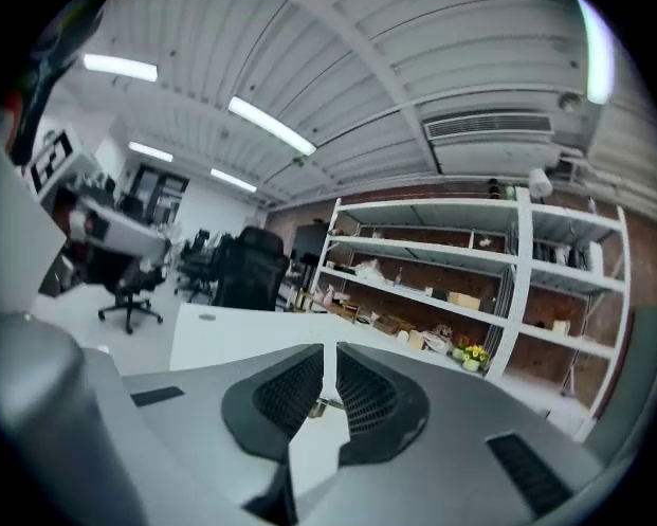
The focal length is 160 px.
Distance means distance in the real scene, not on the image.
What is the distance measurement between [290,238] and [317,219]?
1568mm

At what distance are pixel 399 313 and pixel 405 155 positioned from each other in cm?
217.6

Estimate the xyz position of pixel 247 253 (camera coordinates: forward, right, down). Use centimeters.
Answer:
(104.3, -56.9, -6.6)

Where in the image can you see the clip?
[317,407]

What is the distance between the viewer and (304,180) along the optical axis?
347.6cm

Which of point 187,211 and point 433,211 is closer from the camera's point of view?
point 433,211

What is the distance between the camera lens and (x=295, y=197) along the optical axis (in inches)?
176.23

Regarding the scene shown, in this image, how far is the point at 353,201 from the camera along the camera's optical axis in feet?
9.22

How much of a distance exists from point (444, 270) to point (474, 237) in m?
0.55

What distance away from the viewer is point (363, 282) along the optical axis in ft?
5.14

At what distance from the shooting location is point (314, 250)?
2.62 meters

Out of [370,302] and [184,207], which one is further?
[184,207]

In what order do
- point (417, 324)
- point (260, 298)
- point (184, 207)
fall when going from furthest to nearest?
point (184, 207) → point (417, 324) → point (260, 298)

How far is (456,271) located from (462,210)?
68.6 centimetres

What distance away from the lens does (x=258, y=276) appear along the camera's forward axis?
1.09 metres

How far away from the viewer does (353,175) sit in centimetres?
282.3

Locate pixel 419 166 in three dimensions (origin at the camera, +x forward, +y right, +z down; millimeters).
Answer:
(2013, 1377, -1451)

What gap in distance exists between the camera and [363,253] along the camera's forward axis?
237.6 centimetres
